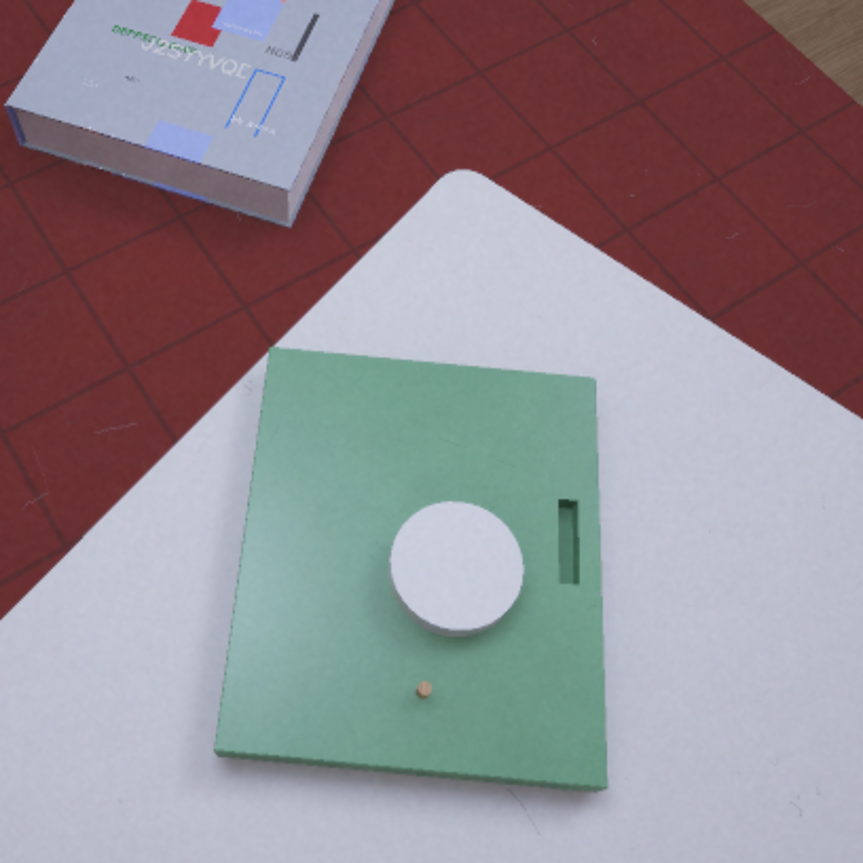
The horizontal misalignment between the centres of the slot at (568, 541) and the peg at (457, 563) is 1.6 in.
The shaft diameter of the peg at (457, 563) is 1.7 in.
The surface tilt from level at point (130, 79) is 0 deg.
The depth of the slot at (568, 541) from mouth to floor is 0.3 in.
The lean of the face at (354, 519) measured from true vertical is 90 deg.
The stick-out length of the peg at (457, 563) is 0.4 in.
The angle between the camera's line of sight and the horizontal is 64 deg.
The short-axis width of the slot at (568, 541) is 0.3 in.
